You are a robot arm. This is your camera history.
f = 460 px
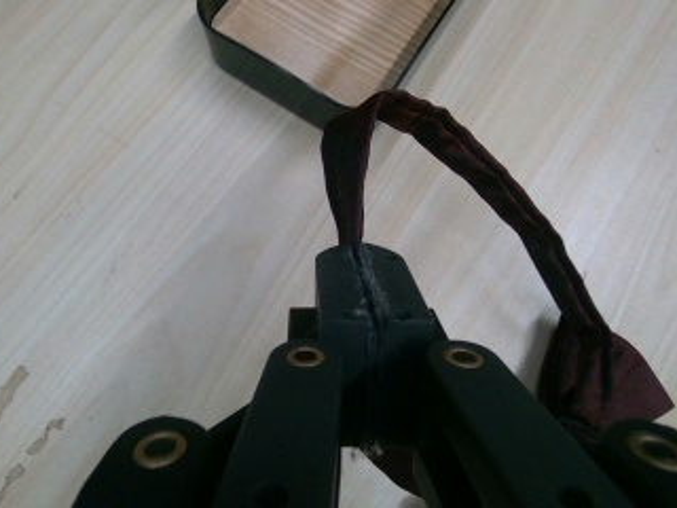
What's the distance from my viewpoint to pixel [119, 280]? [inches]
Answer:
7.8 in
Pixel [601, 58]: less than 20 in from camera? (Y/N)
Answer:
Y
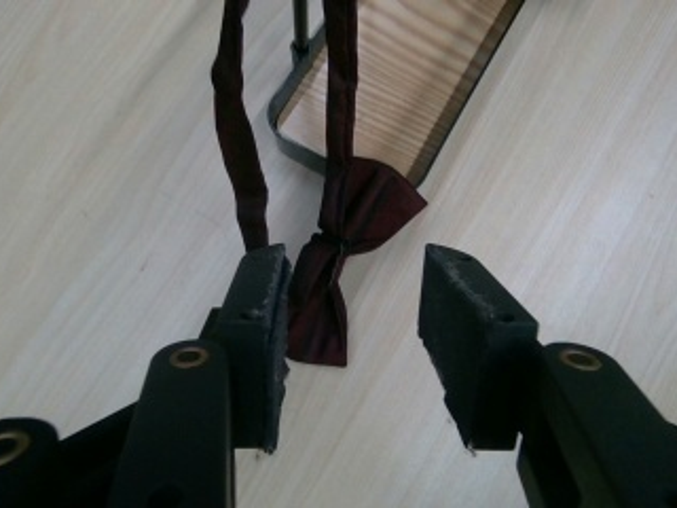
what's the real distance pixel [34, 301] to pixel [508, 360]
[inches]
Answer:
11.4 in
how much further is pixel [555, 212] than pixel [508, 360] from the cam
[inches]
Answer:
8.3 in
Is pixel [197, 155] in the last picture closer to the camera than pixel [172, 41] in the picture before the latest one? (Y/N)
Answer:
N
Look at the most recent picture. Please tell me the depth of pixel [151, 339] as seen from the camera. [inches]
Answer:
10.5 in
